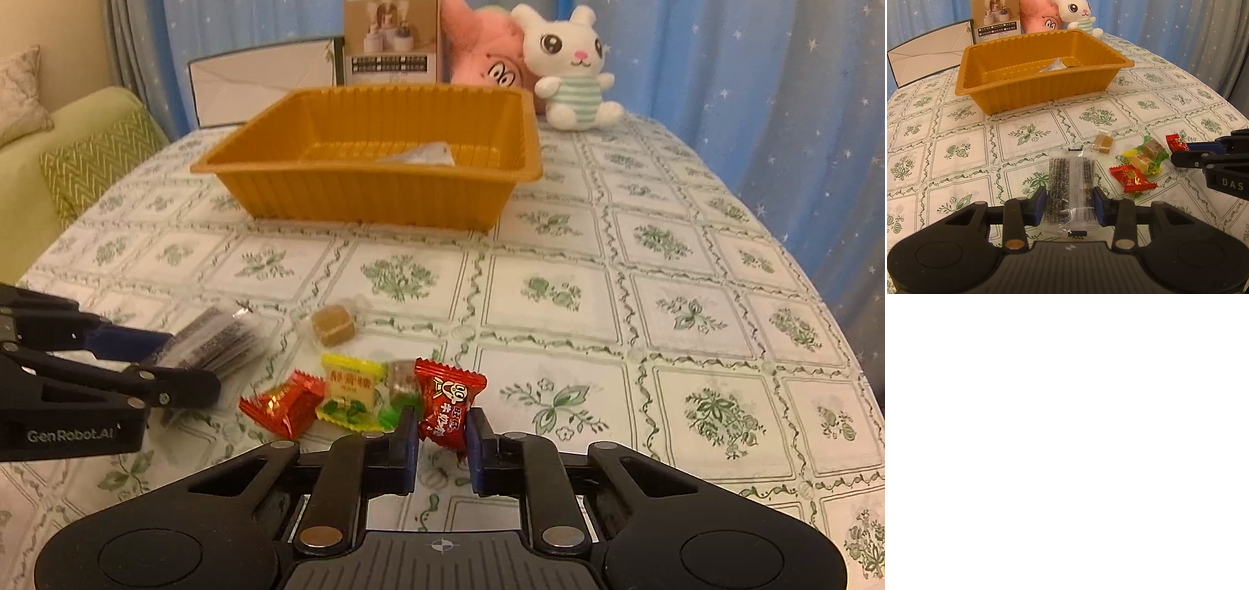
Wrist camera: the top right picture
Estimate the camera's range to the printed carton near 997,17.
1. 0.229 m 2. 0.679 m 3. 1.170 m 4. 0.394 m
4. 0.394 m
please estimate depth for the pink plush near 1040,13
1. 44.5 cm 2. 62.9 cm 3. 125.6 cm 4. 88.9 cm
1. 44.5 cm
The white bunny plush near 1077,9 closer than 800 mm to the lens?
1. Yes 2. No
1. Yes
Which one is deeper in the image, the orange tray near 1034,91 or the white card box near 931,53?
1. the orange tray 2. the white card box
2. the white card box
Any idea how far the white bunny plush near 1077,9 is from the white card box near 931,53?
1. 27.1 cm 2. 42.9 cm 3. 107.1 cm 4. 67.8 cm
2. 42.9 cm
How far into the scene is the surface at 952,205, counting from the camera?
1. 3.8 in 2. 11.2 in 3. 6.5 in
3. 6.5 in
